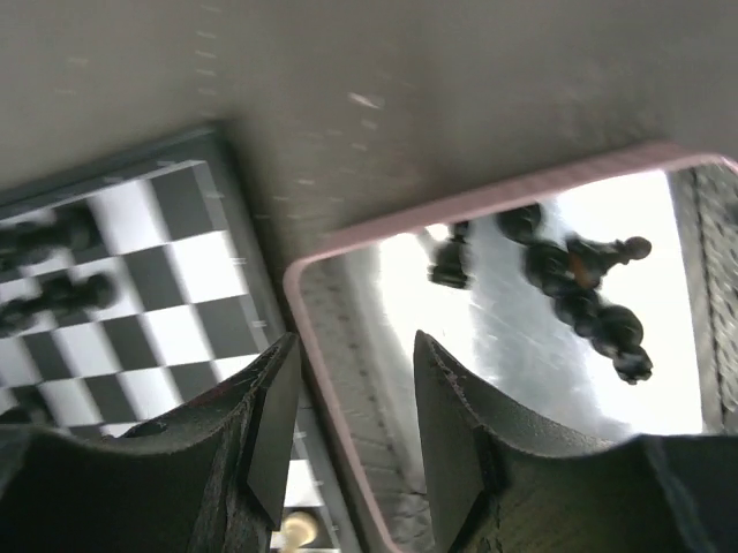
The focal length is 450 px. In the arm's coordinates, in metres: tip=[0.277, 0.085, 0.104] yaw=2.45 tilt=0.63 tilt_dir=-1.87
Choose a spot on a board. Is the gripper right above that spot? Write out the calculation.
Board: pixel (186, 323)
Going straight down, the gripper lands at: (406, 269)
Offset right in the picture: about -0.121 m
Offset up in the picture: about -0.037 m
Picture right, in the arm's axes = (cos(yaw), sin(yaw)) = (cos(2.45), sin(2.45)) = (-0.770, 0.638)
Picture up, in the arm's axes = (-sin(yaw), cos(yaw)) = (-0.638, -0.770)
Move = offset right * picture right + offset up * picture up = -0.121 * (-0.770, 0.638) + (-0.037) * (-0.638, -0.770) = (0.117, -0.049) m
Goal = tip + move = (0.277, 0.085) + (0.117, -0.049) = (0.394, 0.036) m
Distance to move = sqrt(0.117^2 + (-0.049)^2) = 0.127 m
Lined up (within 0.02 m)? 0.127 >= 0.02, so no
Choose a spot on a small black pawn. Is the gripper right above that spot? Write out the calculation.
Small black pawn: pixel (519, 225)
Going straight down, the gripper lands at: (406, 269)
Offset right in the picture: about 0.051 m
Offset up in the picture: about 0.031 m
Picture right, in the arm's axes = (cos(yaw), sin(yaw)) = (cos(2.45), sin(2.45)) = (-0.770, 0.638)
Picture up, in the arm's axes = (-sin(yaw), cos(yaw)) = (-0.638, -0.770)
Move = offset right * picture right + offset up * picture up = 0.051 * (-0.770, 0.638) + 0.031 * (-0.638, -0.770) = (-0.059, 0.009) m
Goal = tip + move = (0.277, 0.085) + (-0.059, 0.009) = (0.218, 0.094) m
Distance to move = sqrt((-0.059)^2 + 0.009^2) = 0.060 m
Lined up (within 0.02 m)? 0.060 >= 0.02, so no
